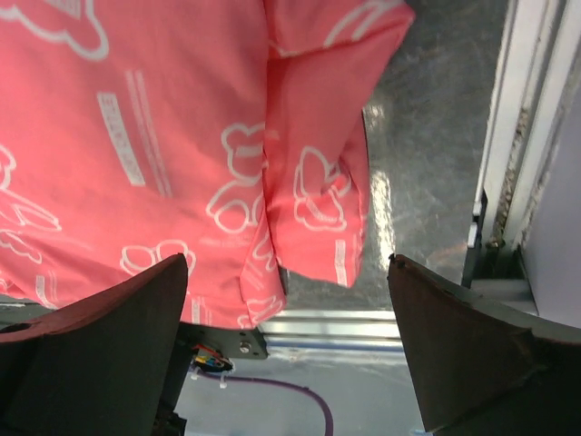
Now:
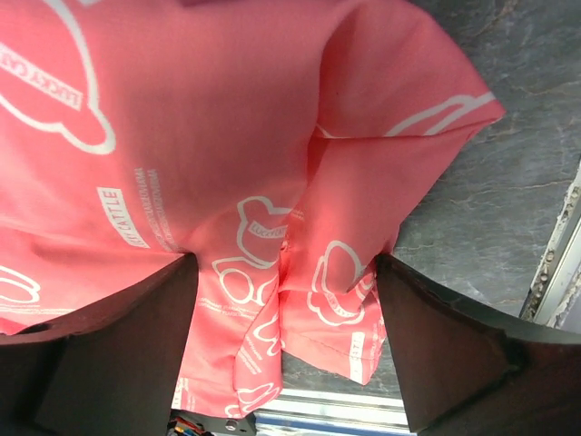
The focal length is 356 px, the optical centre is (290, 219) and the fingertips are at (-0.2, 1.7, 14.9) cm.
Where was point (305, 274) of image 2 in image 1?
[286, 186]
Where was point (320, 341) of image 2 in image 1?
[310, 254]
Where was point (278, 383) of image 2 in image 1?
[280, 296]
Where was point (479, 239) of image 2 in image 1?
[428, 149]
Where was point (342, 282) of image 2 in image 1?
[316, 182]
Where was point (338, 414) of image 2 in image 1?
[336, 331]
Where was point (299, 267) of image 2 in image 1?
[281, 182]
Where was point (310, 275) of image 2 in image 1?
[291, 186]
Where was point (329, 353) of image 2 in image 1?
[317, 263]
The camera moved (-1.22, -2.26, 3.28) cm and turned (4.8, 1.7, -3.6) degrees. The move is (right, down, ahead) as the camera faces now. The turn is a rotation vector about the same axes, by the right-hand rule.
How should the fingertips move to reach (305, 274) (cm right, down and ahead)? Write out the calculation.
Match in image 1: (286, 186)
Lens distortion: small
With the camera's turn undone = (286, 186) rotated by (-4.8, -1.7, 3.6) degrees = (277, 215)
Parallax in y = 215 − 274 = -59 px
Pixels from centre = 215 − 219 = -4 px
Depth = (focal length × move down − pixels from centre × move ahead) ÷ parallax = (356 × (-2.26) − (-4) × 3.28) ÷ (-59) = (-804.56 − (-13.12)) ÷ (-59) = -791.44 ÷ (-59) = 13.4 cm
Right of the camera = (x − centre x) × depth ÷ focal length = (305 − 290) × 13.4 ÷ 356 = 0.6 cm
Down from the camera = (y − centre y) × depth ÷ focal length = (274 − 219) × 13.4 ÷ 356 = 2.1 cm
Offset = (right, down, depth) − fingertips = (0.6, 2.1, 13.4) − (-0.2, 1.7, 14.9) = (0.8, 0.4, -1.5) cm
Would closing now pinch that exact spot? yes
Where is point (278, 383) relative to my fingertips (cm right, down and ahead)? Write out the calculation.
Match in image 1: (280, 296)
Lens distortion: small
With the camera's turn undone = (280, 296) rotated by (-4.8, -1.7, 3.6) degrees = (263, 327)
Parallax in y = 327 − 383 = -56 px
Pixels from centre = 327 − 219 = 108 px
Depth = (focal length × move down − pixels from centre × move ahead) ÷ parallax = (356 × (-2.26) − 108 × 3.28) ÷ (-56) = (-804.56 − 354.24) ÷ (-56) = -1158.8 ÷ (-56) = 20.7 cm
Right of the camera = (x − centre x) × depth ÷ focal length = (278 − 290) × 20.7 ÷ 356 = -0.7 cm
Down from the camera = (y − centre y) × depth ÷ focal length = (383 − 219) × 20.7 ÷ 356 = 9.5 cm
Offset = (right, down, depth) − fingertips = (-0.7, 9.5, 20.7) − (-0.2, 1.7, 14.9) = (-0.5, 7.8, 5.8) cm
Would closing now pinch that exact spot? no
